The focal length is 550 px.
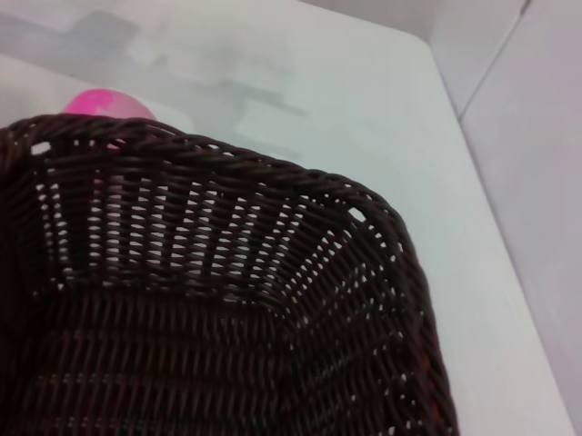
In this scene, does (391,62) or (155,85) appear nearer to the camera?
(155,85)

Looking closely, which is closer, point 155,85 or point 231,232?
point 231,232

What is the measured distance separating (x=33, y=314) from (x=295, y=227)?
0.445 ft

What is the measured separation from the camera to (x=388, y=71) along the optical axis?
2.049 ft

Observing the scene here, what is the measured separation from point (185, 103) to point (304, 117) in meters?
0.107

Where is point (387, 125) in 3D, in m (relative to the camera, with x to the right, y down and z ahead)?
(0.089, -0.092, 0.540)

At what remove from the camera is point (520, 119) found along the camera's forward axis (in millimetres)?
467

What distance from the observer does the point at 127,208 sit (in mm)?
265

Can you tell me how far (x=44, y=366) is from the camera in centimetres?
25.7

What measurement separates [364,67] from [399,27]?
16.1cm

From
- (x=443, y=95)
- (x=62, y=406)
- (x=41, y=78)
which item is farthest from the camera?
(x=443, y=95)

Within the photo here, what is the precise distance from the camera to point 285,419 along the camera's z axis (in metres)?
0.274

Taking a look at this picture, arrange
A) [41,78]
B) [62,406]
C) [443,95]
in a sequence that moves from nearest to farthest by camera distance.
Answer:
1. [62,406]
2. [41,78]
3. [443,95]

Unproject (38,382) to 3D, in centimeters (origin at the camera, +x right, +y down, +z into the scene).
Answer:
(-11.7, 7.4, 25.1)

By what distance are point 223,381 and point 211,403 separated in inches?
0.52

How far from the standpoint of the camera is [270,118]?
1.606 ft

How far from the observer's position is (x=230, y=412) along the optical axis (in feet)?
0.878

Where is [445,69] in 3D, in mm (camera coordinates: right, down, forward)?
(171, -173, 639)

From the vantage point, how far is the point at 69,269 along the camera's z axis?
28.4cm

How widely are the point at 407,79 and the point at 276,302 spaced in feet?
1.304

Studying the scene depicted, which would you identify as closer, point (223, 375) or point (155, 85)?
point (223, 375)

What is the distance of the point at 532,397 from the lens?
1.127 feet

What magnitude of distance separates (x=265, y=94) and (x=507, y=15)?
0.788ft
